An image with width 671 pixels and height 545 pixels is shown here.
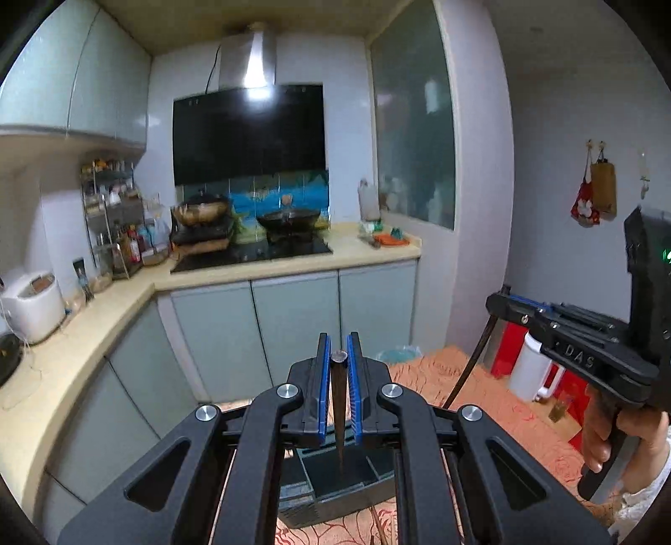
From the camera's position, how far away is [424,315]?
1.16 metres

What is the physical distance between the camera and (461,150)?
73.5cm

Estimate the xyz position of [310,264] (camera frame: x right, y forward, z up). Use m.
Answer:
(-0.098, 1.037, 0.054)

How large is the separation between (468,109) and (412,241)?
26.15 inches

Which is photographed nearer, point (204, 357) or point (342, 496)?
point (342, 496)

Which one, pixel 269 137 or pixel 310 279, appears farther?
pixel 269 137

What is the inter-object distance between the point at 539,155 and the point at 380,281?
1772 millimetres

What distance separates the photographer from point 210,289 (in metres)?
0.96

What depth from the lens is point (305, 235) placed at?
128.9cm

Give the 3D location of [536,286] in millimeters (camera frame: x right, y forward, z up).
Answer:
(1716, 1707, -76)

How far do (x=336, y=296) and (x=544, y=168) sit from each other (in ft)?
6.32

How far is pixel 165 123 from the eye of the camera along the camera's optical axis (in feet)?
3.54

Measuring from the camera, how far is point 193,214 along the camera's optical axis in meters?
1.00

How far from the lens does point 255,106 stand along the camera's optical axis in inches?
43.31

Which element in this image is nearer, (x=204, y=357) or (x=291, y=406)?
(x=291, y=406)

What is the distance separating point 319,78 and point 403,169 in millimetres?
791

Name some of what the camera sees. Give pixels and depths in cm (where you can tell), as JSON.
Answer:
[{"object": "dark chopstick", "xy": [339, 411]}, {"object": "rose-patterned table", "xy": [445, 373], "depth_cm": 53.9}, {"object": "dark utensil holder", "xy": [336, 478], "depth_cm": 24.7}]

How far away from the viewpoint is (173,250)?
4.160 ft
